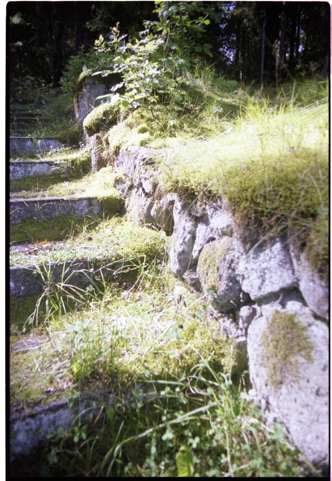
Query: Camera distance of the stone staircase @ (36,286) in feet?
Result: 5.3 feet
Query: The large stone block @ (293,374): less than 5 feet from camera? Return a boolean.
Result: true
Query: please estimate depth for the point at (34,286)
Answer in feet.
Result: 5.3 feet
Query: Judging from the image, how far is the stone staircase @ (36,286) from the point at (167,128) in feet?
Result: 4.6 feet
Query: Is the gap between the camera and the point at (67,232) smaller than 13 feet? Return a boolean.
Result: true
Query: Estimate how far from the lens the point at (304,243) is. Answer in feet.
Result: 3.1 feet
